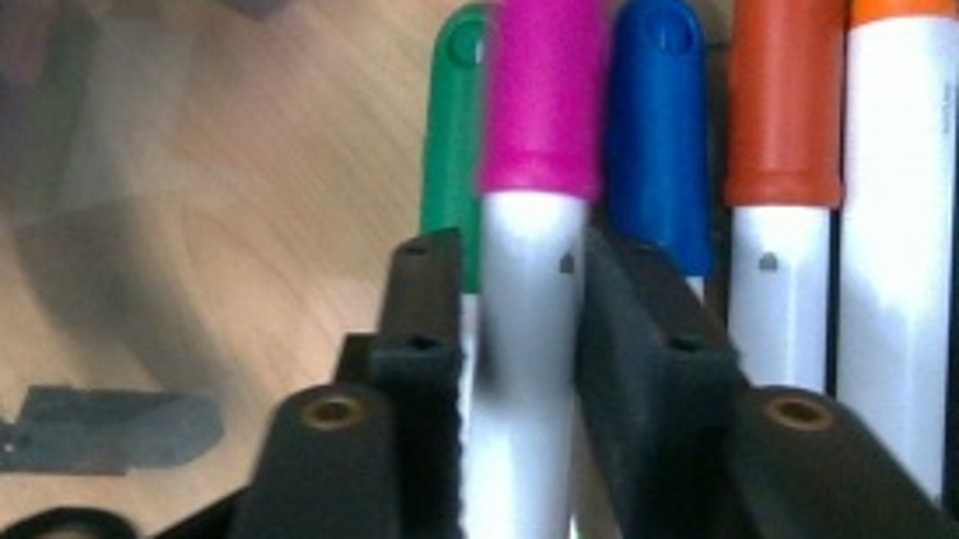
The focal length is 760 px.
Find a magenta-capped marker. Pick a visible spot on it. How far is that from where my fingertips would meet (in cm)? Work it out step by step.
Where the fingertips would meet: pixel (507, 306), depth ≈ 11.2 cm
Magenta-capped marker: pixel (547, 26), depth ≈ 9.8 cm
Ahead = object depth - fingertip depth = 9.8 - 11.2 = -1.4 cm
Right of the fingertips ≈ 0.4 cm
Down from the fingertips ≈ -3.7 cm
Distance = √(ahead² + right² + down²) = √((-1.4)² + 0.4² + (-3.7)²) = 4.0 cm
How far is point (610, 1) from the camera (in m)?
0.14
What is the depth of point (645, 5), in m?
0.12
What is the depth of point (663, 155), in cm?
12.2
